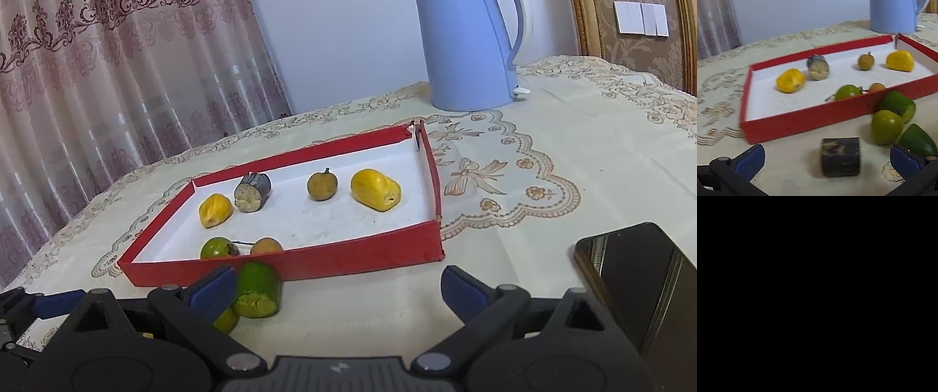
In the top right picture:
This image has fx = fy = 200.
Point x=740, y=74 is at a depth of 17.0 inches.
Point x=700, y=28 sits 40.7 inches from the camera.
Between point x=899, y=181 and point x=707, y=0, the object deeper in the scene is point x=707, y=0.
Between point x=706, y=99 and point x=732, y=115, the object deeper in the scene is point x=706, y=99.
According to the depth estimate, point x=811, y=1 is 45.7 inches from the camera.
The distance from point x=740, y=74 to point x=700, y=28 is 35.4 inches.
